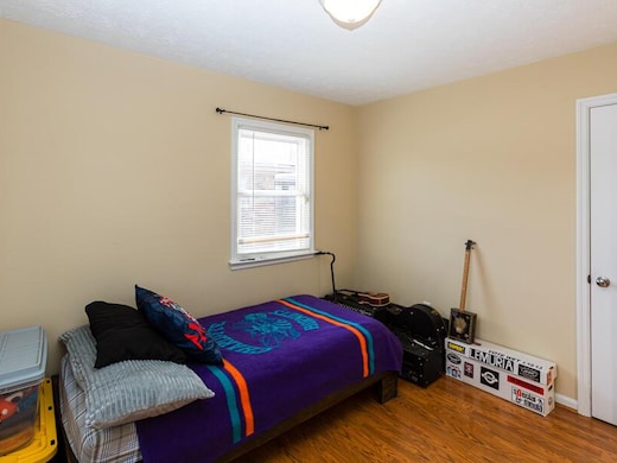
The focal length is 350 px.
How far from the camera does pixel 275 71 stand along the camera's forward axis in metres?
2.86

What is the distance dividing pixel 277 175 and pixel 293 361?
1.84 m

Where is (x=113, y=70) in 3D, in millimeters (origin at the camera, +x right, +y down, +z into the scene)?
(-1364, -1121, 2354)

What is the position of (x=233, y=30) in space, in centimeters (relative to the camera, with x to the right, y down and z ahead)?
(-48, -126, 215)

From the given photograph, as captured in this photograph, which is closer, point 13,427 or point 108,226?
point 13,427

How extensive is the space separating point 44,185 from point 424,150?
10.3 feet

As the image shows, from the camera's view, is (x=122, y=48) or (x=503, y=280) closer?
(x=122, y=48)

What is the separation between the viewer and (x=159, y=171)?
2598 mm

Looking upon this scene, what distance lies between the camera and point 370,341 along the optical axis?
2.57 metres

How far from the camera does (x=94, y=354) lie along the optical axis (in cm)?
185

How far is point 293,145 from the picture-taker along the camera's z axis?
11.5ft

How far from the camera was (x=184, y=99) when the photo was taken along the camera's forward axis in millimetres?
2704

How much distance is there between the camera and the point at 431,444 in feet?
7.33

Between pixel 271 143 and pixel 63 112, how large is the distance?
1.67 m

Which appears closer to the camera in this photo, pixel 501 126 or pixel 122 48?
pixel 122 48

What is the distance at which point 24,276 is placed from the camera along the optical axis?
6.78 ft

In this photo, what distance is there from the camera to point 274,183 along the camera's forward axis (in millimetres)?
3343

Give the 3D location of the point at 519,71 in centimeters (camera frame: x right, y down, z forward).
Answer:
(165, -125, 281)

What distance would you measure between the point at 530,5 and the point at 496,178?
4.43 ft

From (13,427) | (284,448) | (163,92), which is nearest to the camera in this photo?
(13,427)

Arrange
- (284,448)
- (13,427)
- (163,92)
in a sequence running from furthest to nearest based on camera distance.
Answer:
(163,92)
(284,448)
(13,427)

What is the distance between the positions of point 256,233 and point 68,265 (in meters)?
1.52

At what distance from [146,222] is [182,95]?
1.04m
